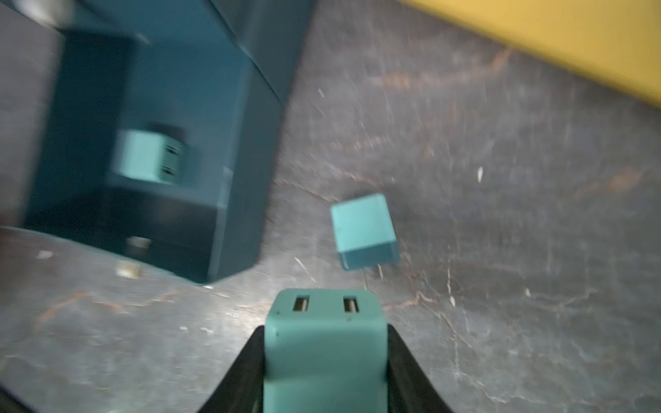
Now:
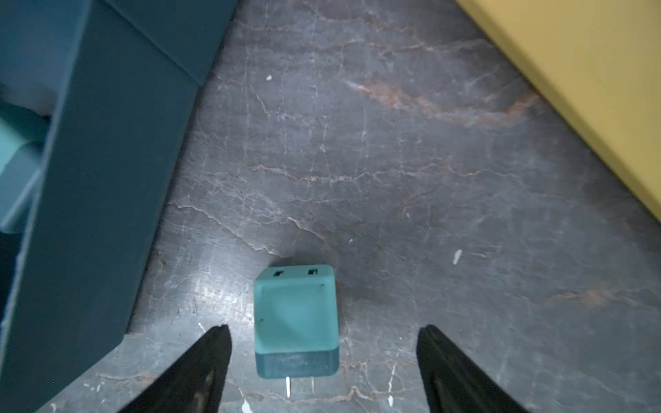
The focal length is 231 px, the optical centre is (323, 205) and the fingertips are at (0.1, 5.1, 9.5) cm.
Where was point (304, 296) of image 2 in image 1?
[366, 210]
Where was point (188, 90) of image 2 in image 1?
[278, 107]
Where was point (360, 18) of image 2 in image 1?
[371, 40]
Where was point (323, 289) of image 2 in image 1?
[378, 201]
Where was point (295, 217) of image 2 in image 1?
[350, 173]
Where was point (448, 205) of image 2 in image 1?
[462, 139]
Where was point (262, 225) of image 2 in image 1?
[330, 183]
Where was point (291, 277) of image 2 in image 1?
[355, 201]
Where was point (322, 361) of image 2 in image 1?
[386, 252]
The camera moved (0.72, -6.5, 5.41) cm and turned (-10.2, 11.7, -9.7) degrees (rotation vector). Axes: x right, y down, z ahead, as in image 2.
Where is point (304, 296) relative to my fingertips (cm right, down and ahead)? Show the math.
Match in image 1: (366, 210)
Lens distortion: small
With the camera's turn undone = (366, 210) rotated by (10.2, -11.7, 9.7) degrees = (321, 172)
Disparity in y = 172 - 296 = -124 px
Pixels from centre = 172 - 205 = -33 px
Depth = (focal length × move down - pixels from centre × move ahead) / disparity = (231 × (-6.5) - (-33) × 5.41) / (-124) = (-1501.5 - (-178.53)) / (-124) = -1322.97 / (-124) = 10.7 cm
Right of the camera ≈ -0.9 cm
Down from the camera ≈ 3.9 cm
Offset = (right, down, depth) - fingertips = (-0.9, 3.9, 10.7) - (0.1, 5.1, 9.5) = (-1.0, -1.2, 1.2) cm
Would closing now pinch that exact spot? maybe
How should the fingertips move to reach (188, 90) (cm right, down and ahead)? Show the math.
Match in image 1: (278, 107)
Lens distortion: small, but non-square pixels can throw off triangulation
Depth ≈ 11.4 cm
Right of the camera ≈ -6.6 cm
Down from the camera ≈ -5.3 cm
Offset = (right, down, depth) - fingertips = (-6.6, -5.3, 11.4) - (0.1, 5.1, 9.5) = (-6.7, -10.4, 1.9) cm
Would closing now pinch that exact spot? no
